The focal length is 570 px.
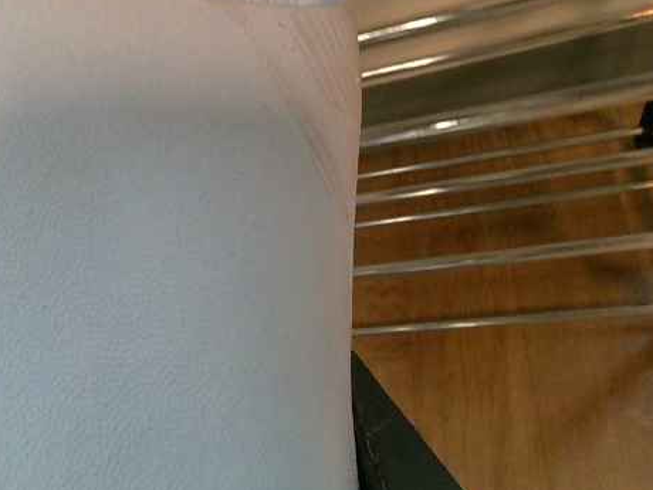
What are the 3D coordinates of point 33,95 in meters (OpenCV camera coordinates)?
(-0.032, -0.016, 0.060)

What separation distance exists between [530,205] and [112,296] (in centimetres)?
56.1

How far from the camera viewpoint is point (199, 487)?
58 millimetres

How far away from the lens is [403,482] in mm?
68

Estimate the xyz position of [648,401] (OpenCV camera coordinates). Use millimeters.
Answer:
(260, 127, 479)

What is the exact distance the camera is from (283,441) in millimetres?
65

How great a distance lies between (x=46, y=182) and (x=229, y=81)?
0.080 feet

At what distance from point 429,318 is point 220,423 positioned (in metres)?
0.509

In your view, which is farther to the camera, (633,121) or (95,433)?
(633,121)

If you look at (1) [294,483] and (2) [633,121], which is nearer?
(1) [294,483]

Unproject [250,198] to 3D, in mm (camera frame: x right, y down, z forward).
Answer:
(-9, -6, 66)

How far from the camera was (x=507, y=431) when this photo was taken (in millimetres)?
492

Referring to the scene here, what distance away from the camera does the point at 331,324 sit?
73 mm

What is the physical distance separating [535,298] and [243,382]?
20.38 inches

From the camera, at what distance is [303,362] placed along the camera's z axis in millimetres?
68

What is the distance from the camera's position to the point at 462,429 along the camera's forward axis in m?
0.502

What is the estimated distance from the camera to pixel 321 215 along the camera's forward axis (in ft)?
0.239

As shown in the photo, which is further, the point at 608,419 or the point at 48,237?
the point at 608,419

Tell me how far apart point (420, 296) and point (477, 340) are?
6.8 centimetres

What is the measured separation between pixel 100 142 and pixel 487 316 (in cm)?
51.2

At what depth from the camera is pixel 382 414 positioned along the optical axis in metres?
0.078
